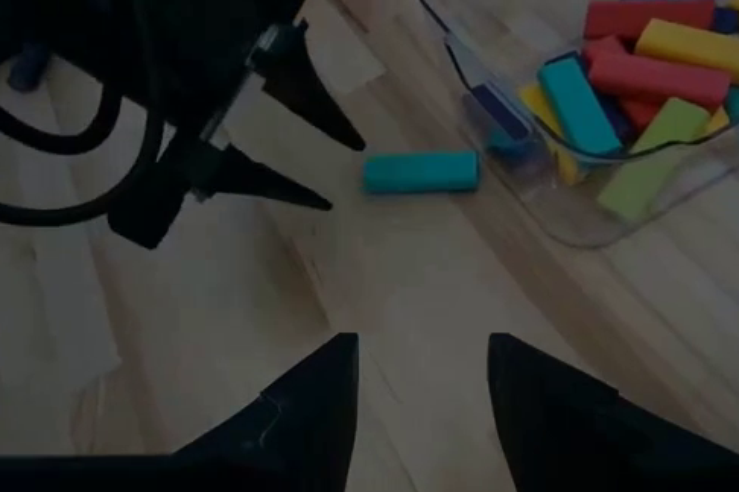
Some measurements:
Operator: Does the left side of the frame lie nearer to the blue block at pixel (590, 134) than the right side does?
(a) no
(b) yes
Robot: (a)
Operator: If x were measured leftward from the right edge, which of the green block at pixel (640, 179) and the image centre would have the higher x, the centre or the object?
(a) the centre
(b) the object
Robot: (a)
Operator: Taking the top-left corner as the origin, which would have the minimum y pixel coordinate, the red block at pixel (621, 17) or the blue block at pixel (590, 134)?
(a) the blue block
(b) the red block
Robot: (b)
